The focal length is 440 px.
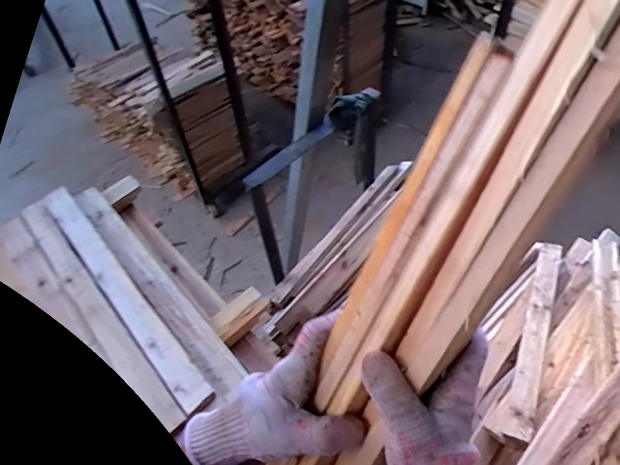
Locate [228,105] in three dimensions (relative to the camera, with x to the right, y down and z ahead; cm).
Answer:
(-39.4, -61.1, 209.8)

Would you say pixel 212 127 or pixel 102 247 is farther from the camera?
pixel 212 127

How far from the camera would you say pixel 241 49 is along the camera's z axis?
259.9cm

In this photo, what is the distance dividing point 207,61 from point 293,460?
2.191 meters

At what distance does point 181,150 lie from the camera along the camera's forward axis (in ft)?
6.700

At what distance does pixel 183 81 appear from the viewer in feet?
6.294

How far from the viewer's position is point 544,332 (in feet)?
2.704

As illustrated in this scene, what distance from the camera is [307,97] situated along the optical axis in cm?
81.1

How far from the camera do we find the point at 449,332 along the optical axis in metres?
0.287

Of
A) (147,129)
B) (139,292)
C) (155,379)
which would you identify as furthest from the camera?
(147,129)

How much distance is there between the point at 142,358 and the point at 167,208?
1.924 meters

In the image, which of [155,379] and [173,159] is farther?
[173,159]

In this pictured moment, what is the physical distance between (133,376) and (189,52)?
222.6cm

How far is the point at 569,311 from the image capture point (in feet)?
2.827

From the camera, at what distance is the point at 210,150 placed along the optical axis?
217.6cm

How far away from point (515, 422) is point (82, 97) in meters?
2.407

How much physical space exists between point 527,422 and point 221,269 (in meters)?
1.769

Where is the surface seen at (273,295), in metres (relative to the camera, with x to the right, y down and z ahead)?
(-0.086, 0.148, 1.020)

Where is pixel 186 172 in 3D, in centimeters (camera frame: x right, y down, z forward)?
(-62.2, -30.1, 219.2)

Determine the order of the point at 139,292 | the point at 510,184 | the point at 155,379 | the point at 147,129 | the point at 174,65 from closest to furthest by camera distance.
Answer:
the point at 510,184
the point at 155,379
the point at 139,292
the point at 147,129
the point at 174,65

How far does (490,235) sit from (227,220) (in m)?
2.212

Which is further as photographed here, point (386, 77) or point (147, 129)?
point (386, 77)

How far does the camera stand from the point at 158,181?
2.300m
